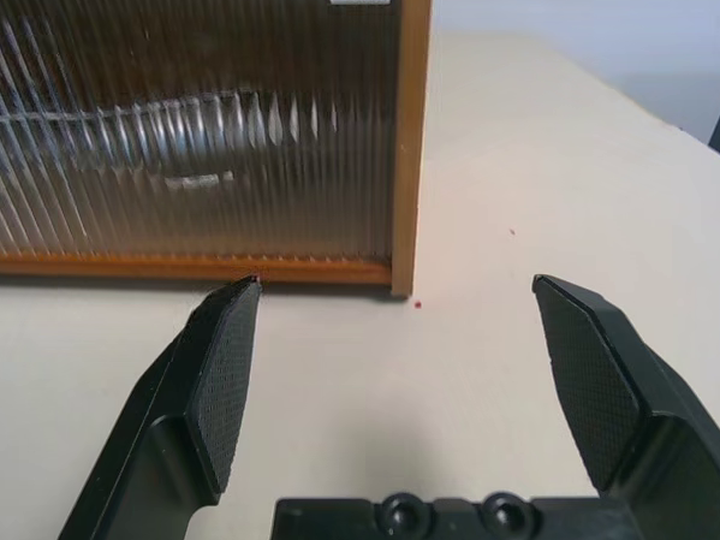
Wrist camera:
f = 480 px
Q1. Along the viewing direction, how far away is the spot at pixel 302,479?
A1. 153 mm

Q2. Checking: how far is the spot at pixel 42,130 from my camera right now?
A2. 182 mm

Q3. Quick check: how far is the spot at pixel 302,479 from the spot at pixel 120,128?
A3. 146 mm

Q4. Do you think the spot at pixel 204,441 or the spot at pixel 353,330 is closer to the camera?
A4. the spot at pixel 204,441

